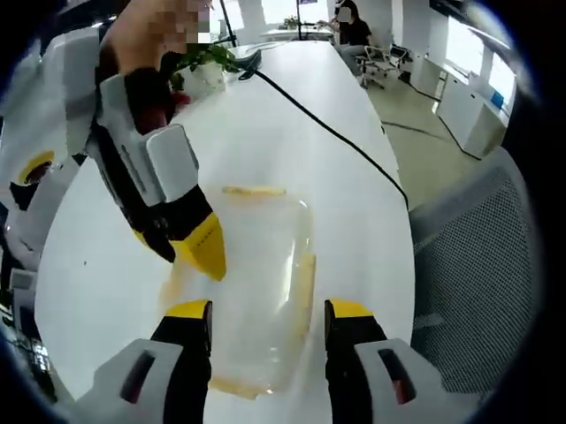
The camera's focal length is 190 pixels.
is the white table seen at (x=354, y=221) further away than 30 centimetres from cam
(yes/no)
no
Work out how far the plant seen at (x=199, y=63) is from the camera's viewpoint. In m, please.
0.392 metres
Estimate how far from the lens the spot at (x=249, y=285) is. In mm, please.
205 millimetres
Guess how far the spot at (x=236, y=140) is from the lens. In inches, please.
13.5 inches
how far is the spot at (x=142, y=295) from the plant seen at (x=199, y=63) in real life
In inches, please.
23.9 inches
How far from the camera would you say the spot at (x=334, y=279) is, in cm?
19.7 centimetres
